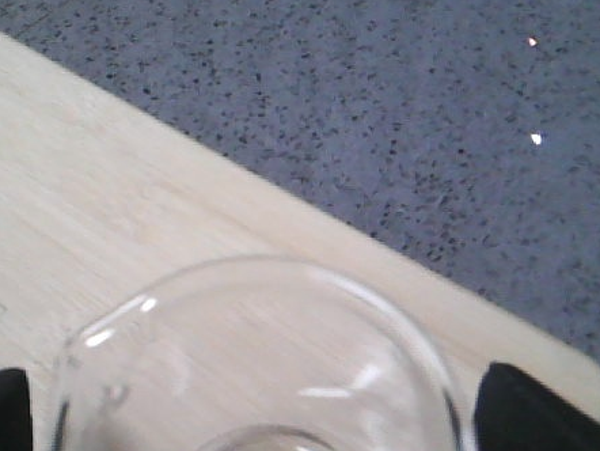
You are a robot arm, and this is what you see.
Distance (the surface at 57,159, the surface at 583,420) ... 14.3 cm
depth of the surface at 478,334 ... 15.0 cm
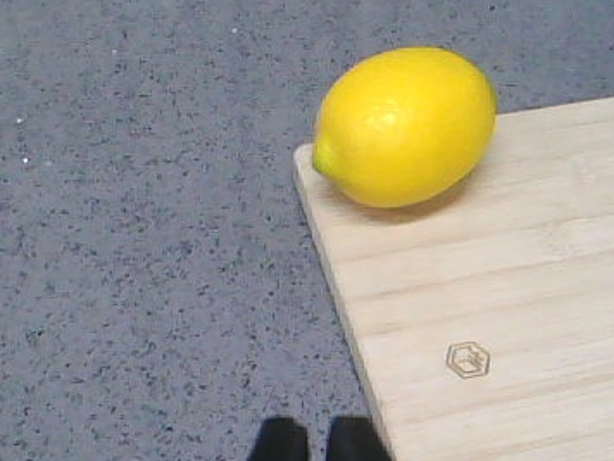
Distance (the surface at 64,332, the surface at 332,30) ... 25.6 cm
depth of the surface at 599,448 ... 30.5 cm
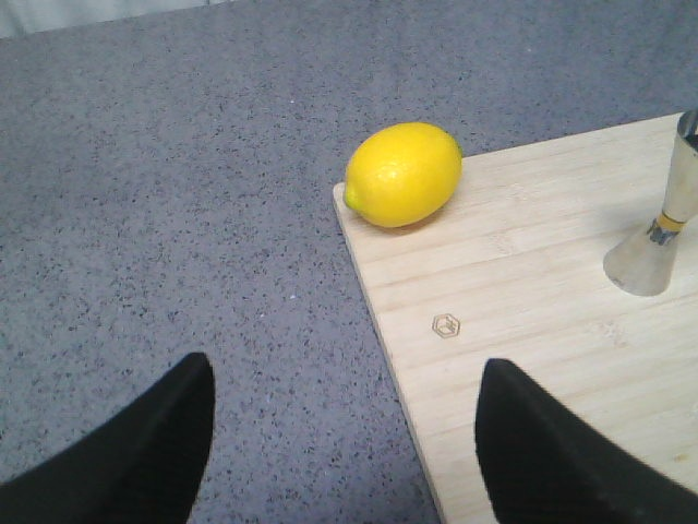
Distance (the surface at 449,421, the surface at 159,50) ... 46.5 cm
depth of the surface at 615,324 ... 33.1 cm
